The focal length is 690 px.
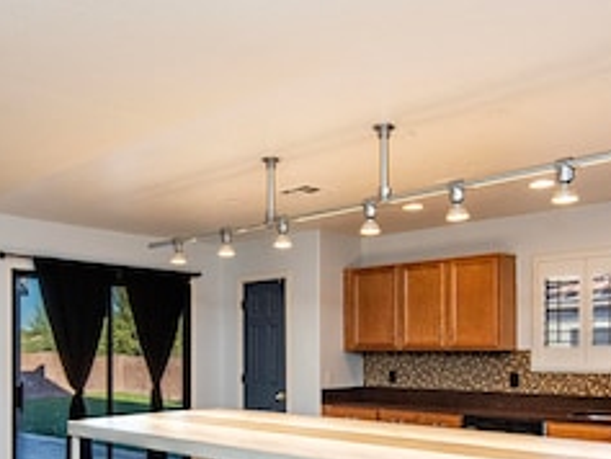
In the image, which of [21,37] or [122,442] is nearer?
[21,37]

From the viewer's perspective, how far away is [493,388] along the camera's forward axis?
221 inches

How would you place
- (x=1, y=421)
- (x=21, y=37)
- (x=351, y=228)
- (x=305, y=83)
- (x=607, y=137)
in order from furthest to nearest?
(x=351, y=228)
(x=1, y=421)
(x=607, y=137)
(x=305, y=83)
(x=21, y=37)

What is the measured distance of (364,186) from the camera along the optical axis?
464 centimetres

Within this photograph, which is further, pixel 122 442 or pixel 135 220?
pixel 135 220

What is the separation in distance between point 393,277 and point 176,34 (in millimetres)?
3997

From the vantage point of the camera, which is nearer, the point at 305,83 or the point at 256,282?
the point at 305,83

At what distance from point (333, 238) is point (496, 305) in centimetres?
165

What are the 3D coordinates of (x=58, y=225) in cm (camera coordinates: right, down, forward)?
(-205, 0, 571)

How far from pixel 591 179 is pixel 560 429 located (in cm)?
162

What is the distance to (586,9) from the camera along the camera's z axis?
2353 mm

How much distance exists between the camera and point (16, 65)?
2.67 meters

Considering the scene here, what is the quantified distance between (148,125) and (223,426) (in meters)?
1.69

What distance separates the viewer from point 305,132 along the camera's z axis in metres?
3.50

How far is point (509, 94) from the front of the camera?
307 centimetres

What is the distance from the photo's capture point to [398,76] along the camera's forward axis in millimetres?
2842

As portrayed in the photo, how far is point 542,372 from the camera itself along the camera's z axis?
5.35 m

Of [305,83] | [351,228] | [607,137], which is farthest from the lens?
[351,228]

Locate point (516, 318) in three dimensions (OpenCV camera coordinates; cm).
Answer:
(168, 75, 556)

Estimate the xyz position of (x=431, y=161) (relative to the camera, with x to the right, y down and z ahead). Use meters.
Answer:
(0.70, -0.35, 4.03)

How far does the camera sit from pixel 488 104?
3.17 m

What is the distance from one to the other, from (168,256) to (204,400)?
1.48m

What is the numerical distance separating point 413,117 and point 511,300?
8.99ft
